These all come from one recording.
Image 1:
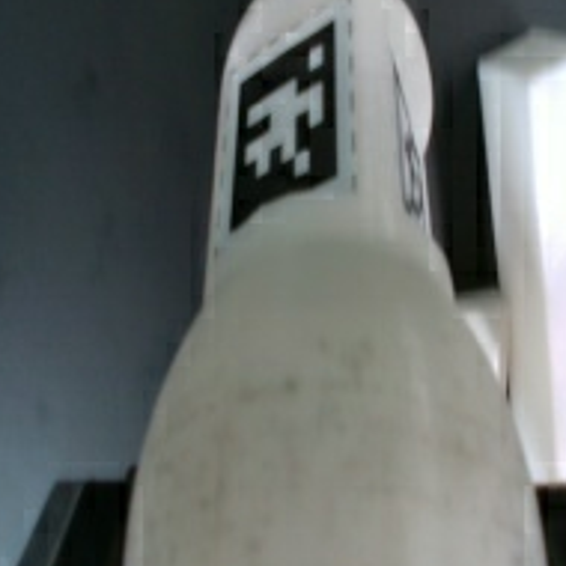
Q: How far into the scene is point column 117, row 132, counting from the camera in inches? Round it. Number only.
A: 6
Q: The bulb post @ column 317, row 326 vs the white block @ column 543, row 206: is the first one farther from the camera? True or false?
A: false
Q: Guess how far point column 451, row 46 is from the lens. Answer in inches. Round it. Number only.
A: 6
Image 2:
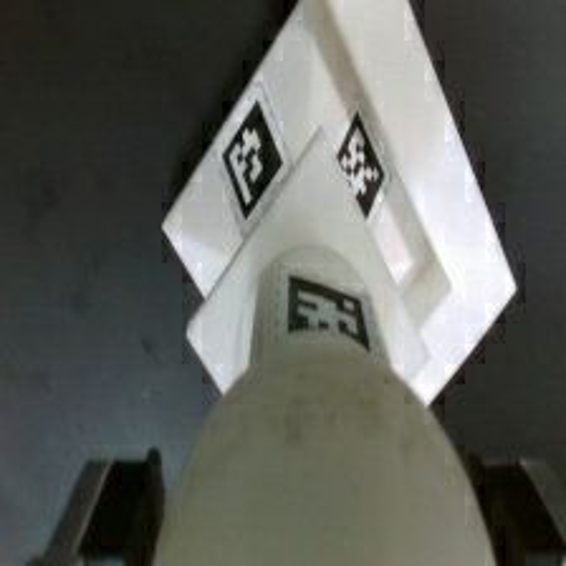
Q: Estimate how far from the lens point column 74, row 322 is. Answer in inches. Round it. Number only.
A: 8
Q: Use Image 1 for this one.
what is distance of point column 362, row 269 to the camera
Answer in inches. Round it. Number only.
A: 3
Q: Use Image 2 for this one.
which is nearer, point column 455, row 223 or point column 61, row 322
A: point column 455, row 223
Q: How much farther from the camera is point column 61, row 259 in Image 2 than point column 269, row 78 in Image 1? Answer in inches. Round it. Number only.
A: 3
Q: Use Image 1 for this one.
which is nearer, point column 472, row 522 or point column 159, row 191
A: point column 472, row 522
